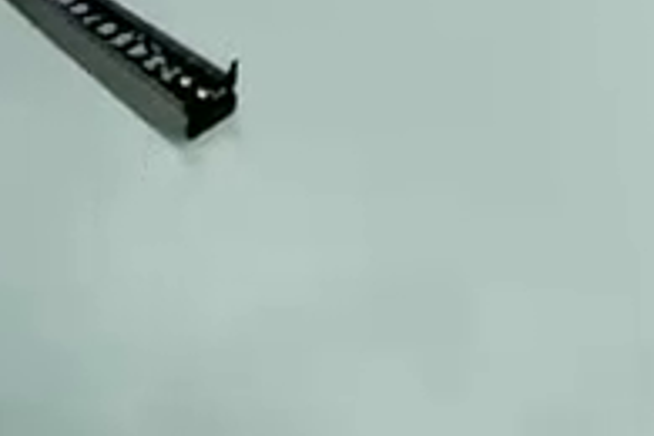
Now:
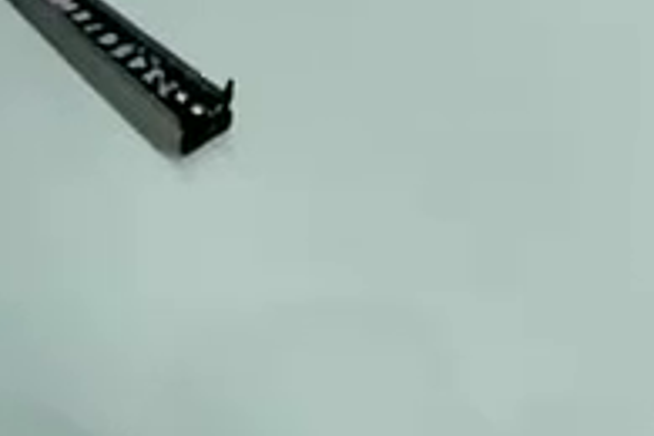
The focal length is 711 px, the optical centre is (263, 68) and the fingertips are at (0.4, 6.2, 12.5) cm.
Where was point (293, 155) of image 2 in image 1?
[296, 139]
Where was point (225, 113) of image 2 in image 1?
[230, 96]
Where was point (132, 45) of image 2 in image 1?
[132, 33]
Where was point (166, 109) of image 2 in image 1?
[169, 94]
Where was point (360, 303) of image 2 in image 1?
[373, 282]
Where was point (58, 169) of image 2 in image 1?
[59, 162]
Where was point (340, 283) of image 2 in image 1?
[352, 262]
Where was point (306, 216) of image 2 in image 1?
[315, 196]
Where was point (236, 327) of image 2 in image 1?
[249, 310]
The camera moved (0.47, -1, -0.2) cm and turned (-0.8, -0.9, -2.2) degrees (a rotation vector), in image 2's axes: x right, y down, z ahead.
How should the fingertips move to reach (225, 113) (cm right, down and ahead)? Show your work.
In image 1: (230, 96)
Lens distortion: small
With the camera's turn undone = (230, 96) rotated by (0.8, 0.9, 2.2) degrees = (240, 85)
Disparity in y = 85 - 113 = -28 px
Pixels from centre = 85 - 68 = 17 px
Depth = (focal length * move down - pixels from centre * move ahead) / disparity = (711 * (-1) - 17 * (-0.2)) / (-28) = (-711 - (-3.4)) / (-28) = -707.6 / (-28) = 25.3 cm
Right of the camera = (x - centre x) * depth / focal length = (225 - 263) * 25.3 / 711 = -1.4 cm
Down from the camera = (y - centre y) * depth / focal length = (113 - 68) * 25.3 / 711 = 1.6 cm
From the fingertips = (right, down, depth) - fingertips = (-1.4, 1.6, 25.3) - (0.4, 6.2, 12.5) = (-1.8, -4.6, 12.8) cm
Would closing now pinch that exact spot? no
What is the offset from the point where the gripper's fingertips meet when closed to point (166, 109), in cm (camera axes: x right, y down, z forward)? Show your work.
In image 1: (169, 94)
Lens distortion: small
With the camera's turn undone = (169, 94) rotated by (0.8, 0.9, 2.2) degrees = (180, 81)
Disparity in y = 81 - 109 = -28 px
Pixels from centre = 81 - 68 = 13 px
Depth = (focal length * move down - pixels from centre * move ahead) / disparity = (711 * (-1) - 13 * (-0.2)) / (-28) = (-711 - (-2.6)) / (-28) = -708.4 / (-28) = 25.3 cm
Right of the camera = (x - centre x) * depth / focal length = (166 - 263) * 25.3 / 711 = -3.5 cm
Down from the camera = (y - centre y) * depth / focal length = (109 - 68) * 25.3 / 711 = 1.5 cm
From the fingertips = (right, down, depth) - fingertips = (-3.5, 1.5, 25.3) - (0.4, 6.2, 12.5) = (-3.9, -4.7, 12.8) cm
Would closing now pinch that exact spot? no
